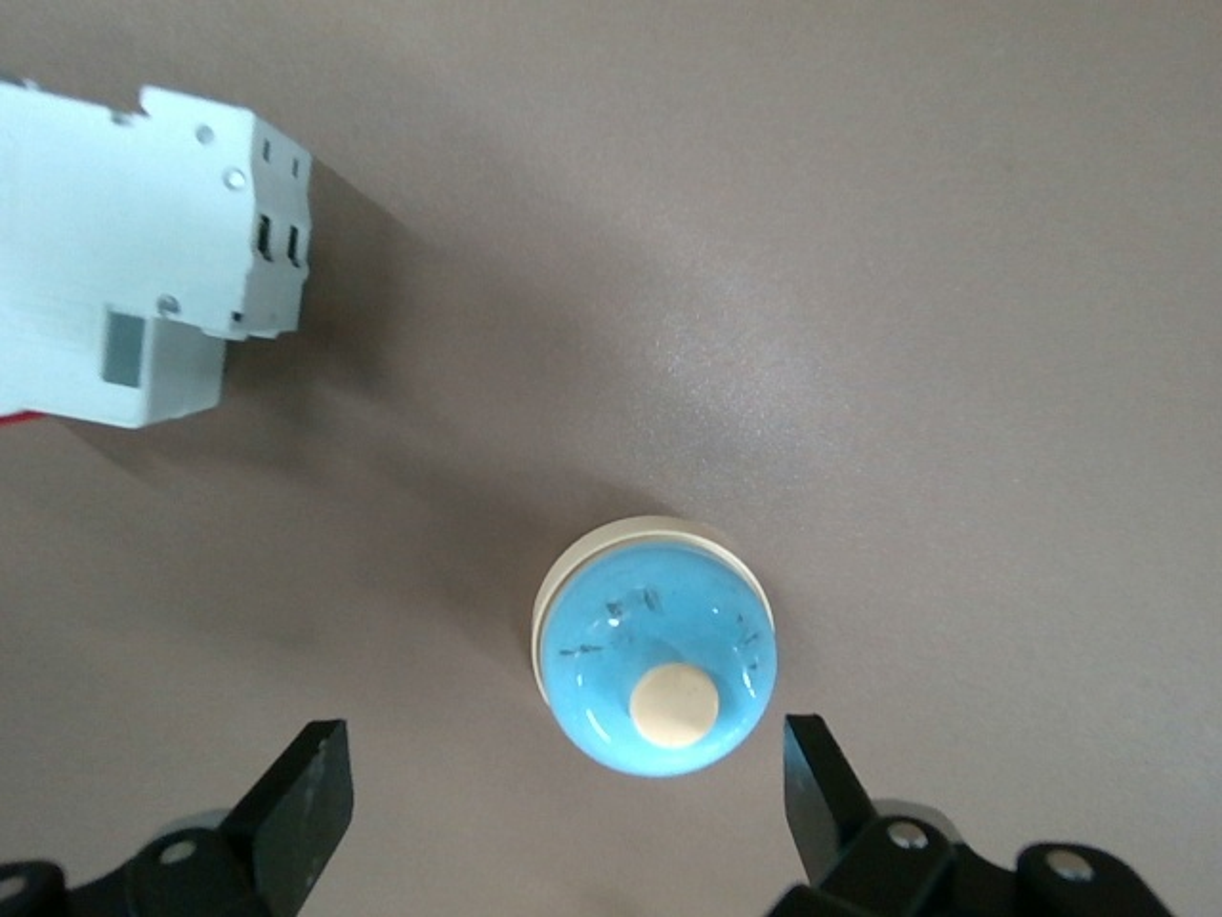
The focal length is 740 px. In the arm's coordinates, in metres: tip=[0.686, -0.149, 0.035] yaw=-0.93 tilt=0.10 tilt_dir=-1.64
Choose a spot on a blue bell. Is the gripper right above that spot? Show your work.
Blue bell: at (659, 648)
Spot straight below the gripper: (565, 705)
Offset right in the picture ≈ 0.022 m
Offset up in the picture ≈ 0.017 m
Picture right, in the arm's axes = (cos(yaw), sin(yaw)) = (cos(-0.93), sin(-0.93)) = (0.598, -0.802)
Picture up, in the arm's axes = (-sin(yaw), cos(yaw)) = (0.802, 0.598)
Move = offset right × picture right + offset up × picture up = 0.022 × (0.598, -0.802) + 0.017 × (0.802, 0.598) = (0.027, -0.007) m
Goal = tip + move = (0.686, -0.149) + (0.027, -0.007) = (0.713, -0.156) m
Length of the move = √(0.027² + (-0.007)²) = 0.028 m
Lined up (within 0.02 m)? 0.028 ≥ 0.02, so no
